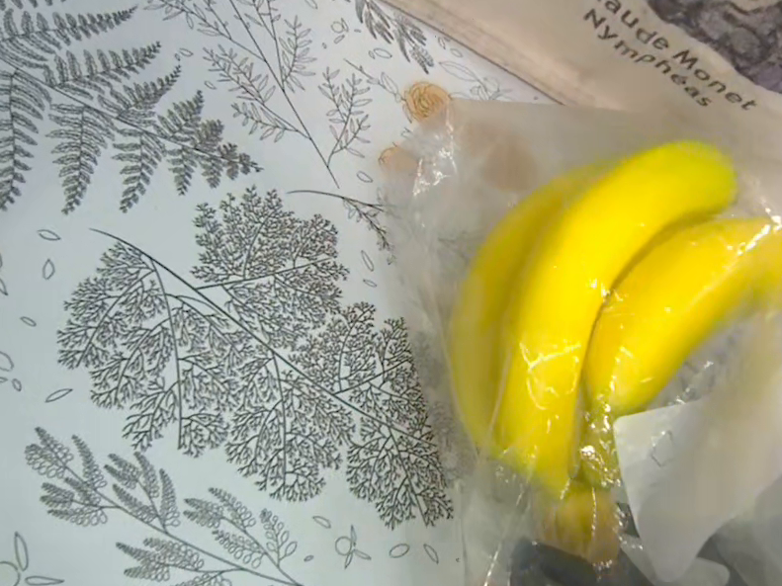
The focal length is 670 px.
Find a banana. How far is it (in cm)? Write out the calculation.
Pixel: (676, 183)
Edges: (500, 454), (678, 142)
Size in pixels = sqrt((678 - 500)^2 + (454 - 142)^2) = 359 px
True size ≈ 12.6 cm
Distance = focal length * true size / size in pixels = 670 * 12.6 / 359 = 23.5 cm
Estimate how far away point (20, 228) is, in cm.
22.7
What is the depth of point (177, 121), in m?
0.27
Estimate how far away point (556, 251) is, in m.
0.23
